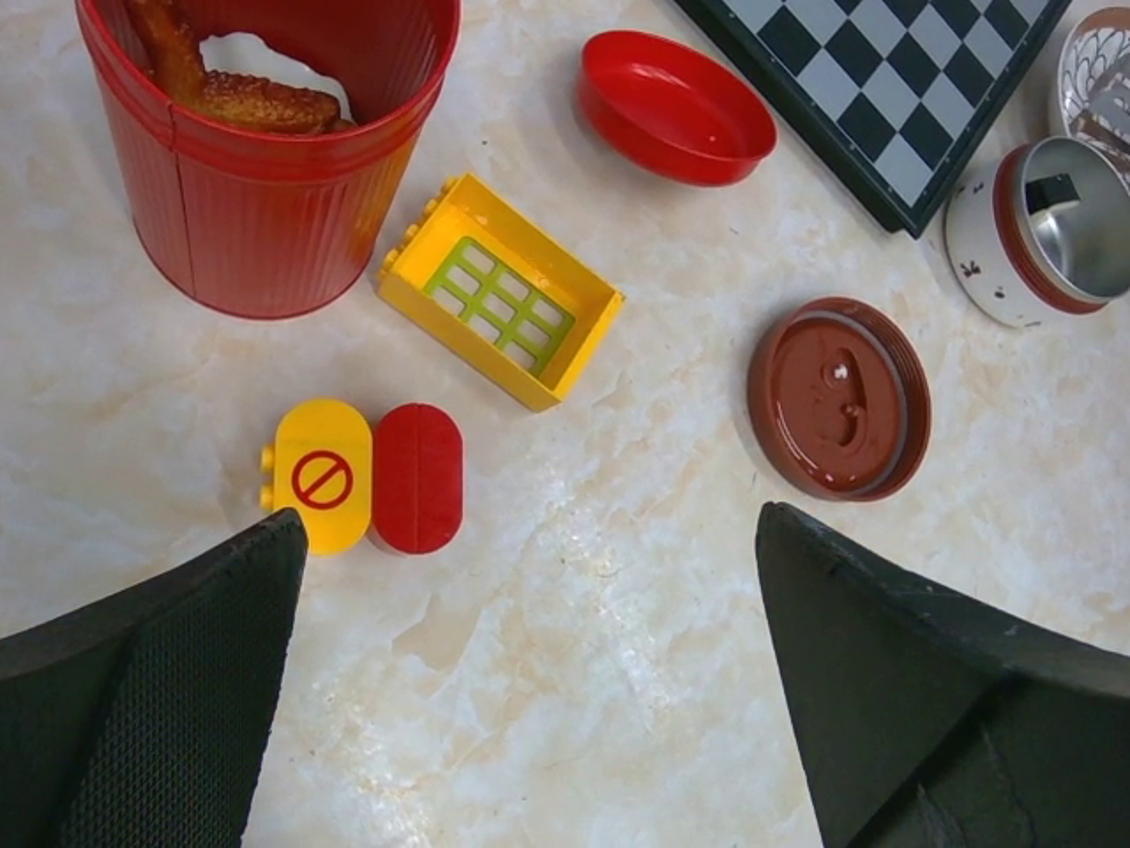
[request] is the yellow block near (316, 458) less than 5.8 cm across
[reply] yep
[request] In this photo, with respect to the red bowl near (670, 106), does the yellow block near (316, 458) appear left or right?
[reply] left
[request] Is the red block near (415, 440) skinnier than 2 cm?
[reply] nope
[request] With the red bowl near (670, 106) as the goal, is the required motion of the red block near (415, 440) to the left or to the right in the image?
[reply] right
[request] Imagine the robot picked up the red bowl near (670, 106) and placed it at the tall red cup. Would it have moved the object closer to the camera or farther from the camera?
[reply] closer
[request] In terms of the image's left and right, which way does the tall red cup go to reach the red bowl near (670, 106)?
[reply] right
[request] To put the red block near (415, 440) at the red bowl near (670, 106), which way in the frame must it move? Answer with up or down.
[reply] up
